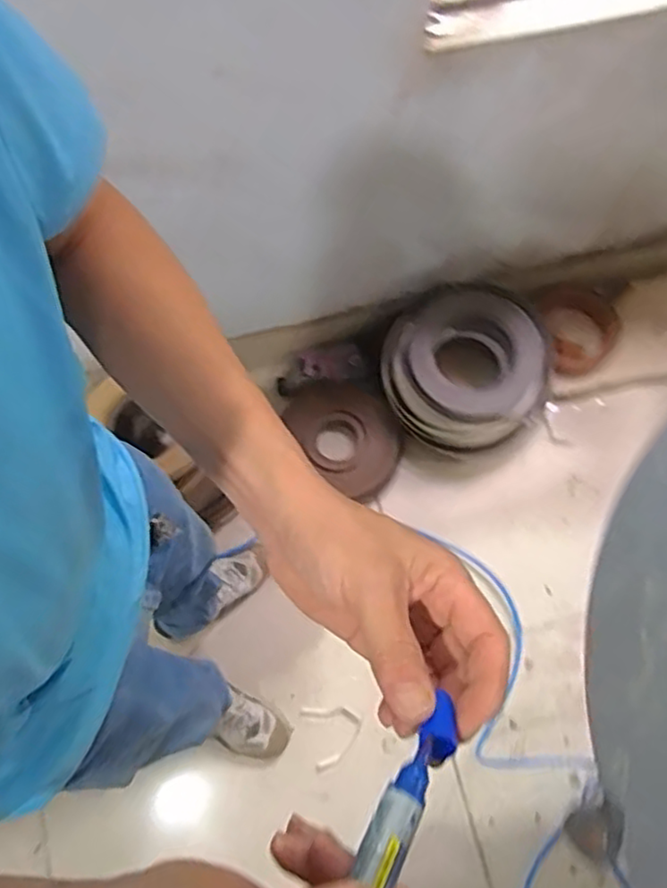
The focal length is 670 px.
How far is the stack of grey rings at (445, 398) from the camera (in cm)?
140.7
